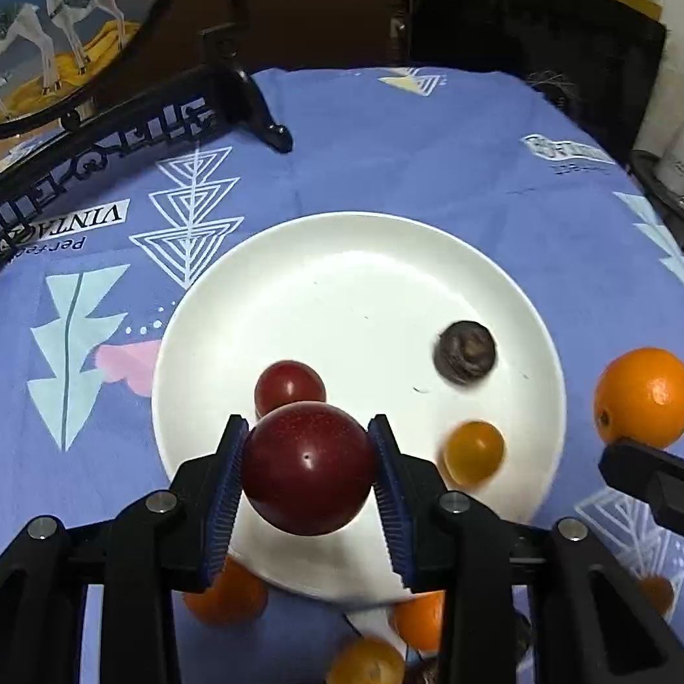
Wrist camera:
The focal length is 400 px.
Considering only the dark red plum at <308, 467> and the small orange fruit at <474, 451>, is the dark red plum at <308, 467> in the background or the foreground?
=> the foreground
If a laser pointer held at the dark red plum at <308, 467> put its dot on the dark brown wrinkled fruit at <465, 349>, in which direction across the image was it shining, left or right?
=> right
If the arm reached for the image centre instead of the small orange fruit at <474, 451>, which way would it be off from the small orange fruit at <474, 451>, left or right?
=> left
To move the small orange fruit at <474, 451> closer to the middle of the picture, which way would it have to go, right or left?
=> left
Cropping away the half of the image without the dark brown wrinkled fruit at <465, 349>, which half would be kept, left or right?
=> right
